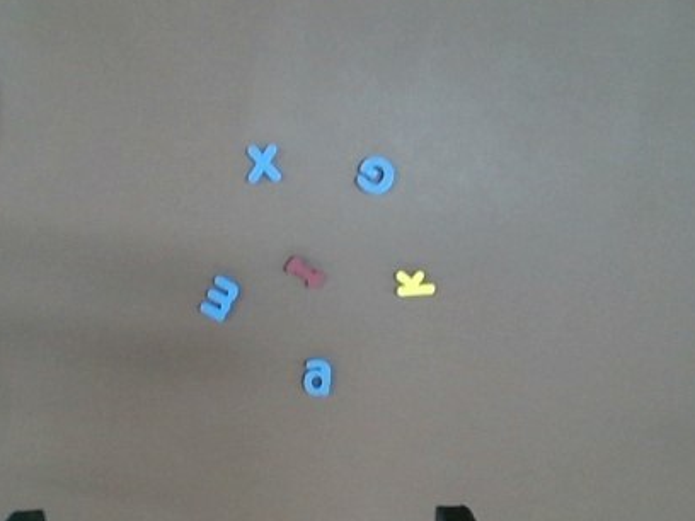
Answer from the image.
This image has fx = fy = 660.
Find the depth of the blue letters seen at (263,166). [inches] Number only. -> 22.6
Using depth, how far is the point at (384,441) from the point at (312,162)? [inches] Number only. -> 10.4
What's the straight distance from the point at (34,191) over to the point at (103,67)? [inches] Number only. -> 4.9
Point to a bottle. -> Bottle not visible
